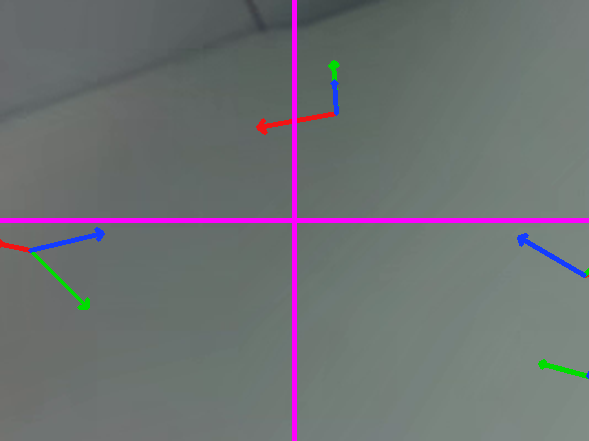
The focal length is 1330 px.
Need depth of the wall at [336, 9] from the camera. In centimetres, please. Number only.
91.0
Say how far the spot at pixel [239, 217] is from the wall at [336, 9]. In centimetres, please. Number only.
25.8
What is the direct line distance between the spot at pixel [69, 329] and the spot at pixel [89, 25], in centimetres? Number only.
35.3
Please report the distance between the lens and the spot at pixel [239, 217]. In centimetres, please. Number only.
70.1
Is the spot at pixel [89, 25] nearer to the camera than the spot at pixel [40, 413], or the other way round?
spot at pixel [40, 413]
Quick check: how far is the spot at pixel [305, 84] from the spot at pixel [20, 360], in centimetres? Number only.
26.0
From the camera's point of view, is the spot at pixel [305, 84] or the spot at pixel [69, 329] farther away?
spot at pixel [305, 84]
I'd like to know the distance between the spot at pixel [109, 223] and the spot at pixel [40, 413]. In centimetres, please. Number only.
18.8
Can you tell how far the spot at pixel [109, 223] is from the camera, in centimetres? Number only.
78.1
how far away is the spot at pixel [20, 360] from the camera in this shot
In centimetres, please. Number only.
67.6
